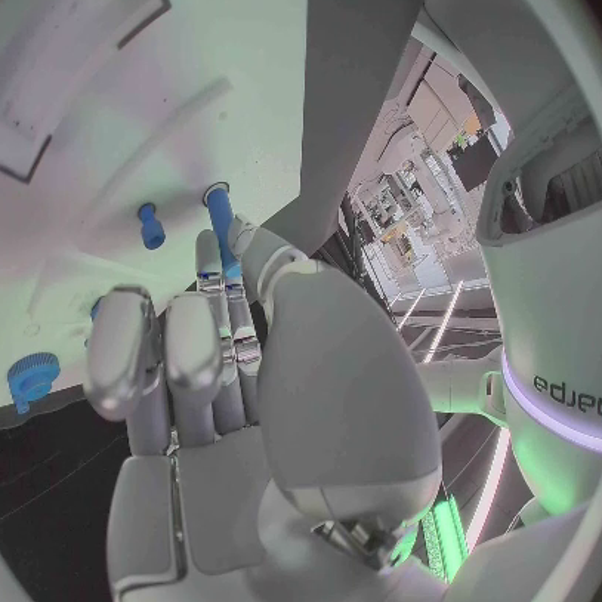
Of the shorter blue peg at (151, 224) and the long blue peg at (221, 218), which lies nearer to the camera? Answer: the shorter blue peg
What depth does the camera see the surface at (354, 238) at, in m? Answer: approx. 0.653 meters
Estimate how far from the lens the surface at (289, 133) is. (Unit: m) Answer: approx. 0.135 meters
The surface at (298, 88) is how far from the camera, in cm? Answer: approx. 10.3 centimeters
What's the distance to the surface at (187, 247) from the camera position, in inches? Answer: approx. 6.2 inches
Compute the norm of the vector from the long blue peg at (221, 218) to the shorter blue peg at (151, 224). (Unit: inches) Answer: approx. 1.7 inches
